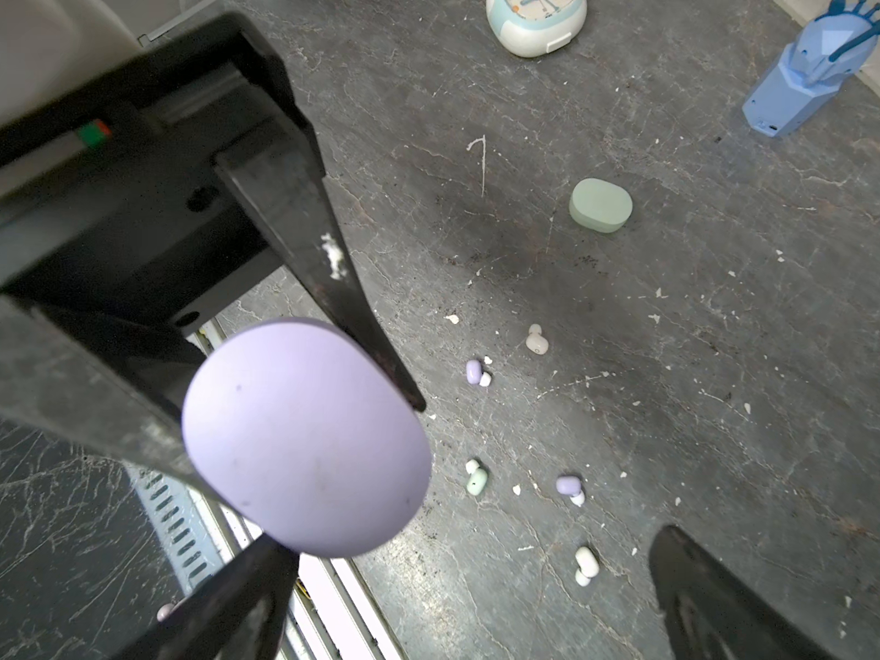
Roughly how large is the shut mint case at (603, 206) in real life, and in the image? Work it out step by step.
True span ≈ 5.9 cm
Edges: (571, 194), (629, 217)
Span in the image = √((629 − 571)² + (217 − 194)²) = 62 px
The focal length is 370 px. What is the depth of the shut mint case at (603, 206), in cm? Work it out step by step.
Depth = focal length × true span ÷ span in the image = 370 × 5.9 ÷ 62 = 35.2 cm
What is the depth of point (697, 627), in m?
0.078
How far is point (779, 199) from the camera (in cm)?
38.3
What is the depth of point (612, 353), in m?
0.356
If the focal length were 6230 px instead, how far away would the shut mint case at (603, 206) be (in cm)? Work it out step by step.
Depth = focal length × true span ÷ span in the image = 6230 × 5.9 ÷ 62 = 592.9 cm
